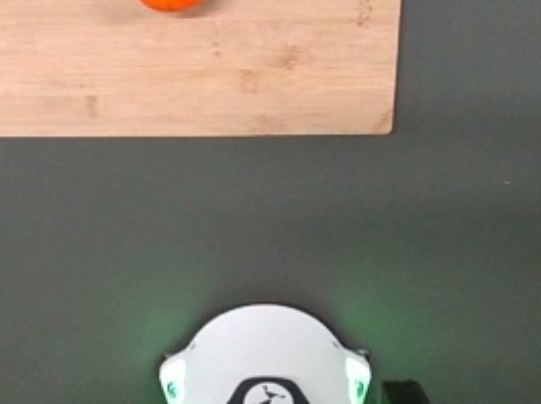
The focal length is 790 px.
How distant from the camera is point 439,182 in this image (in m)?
0.649

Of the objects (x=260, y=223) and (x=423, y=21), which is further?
(x=260, y=223)

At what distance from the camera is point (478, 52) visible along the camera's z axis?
603 mm

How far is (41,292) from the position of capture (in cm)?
68.0

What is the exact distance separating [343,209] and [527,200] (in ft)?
0.483

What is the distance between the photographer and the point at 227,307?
692mm

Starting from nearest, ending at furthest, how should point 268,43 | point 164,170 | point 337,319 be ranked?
point 268,43 < point 164,170 < point 337,319

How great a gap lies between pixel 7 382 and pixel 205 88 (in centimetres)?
33.8

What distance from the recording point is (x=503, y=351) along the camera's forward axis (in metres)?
0.721

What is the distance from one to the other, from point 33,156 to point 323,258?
0.831ft

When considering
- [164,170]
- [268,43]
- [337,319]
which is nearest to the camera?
[268,43]

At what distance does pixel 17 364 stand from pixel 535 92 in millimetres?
498

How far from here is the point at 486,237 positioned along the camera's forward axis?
67.2 centimetres

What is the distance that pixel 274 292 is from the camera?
687 mm

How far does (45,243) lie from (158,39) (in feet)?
0.672

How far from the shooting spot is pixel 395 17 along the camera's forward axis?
1.907ft

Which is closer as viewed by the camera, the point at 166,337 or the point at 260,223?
the point at 260,223

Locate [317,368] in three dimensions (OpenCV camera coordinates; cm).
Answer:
(3.8, 13.7, 67.7)

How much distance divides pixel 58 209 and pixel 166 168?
9.9cm

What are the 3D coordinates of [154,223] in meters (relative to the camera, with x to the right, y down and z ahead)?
(-0.097, 0.017, 0.655)

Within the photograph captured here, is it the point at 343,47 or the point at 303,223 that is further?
the point at 303,223

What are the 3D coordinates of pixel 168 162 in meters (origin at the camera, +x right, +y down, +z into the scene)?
(-0.082, -0.032, 0.631)

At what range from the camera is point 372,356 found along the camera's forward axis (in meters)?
0.719
